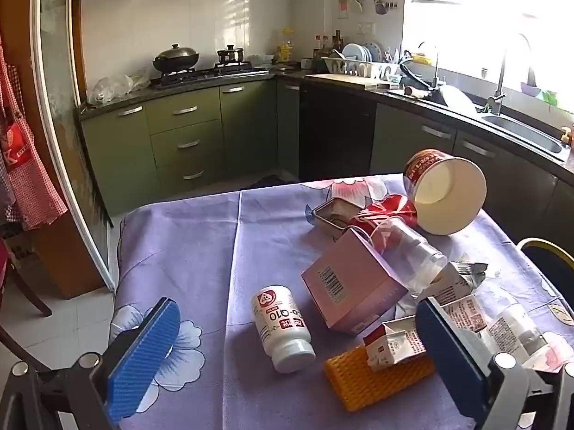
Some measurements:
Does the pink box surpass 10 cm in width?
no
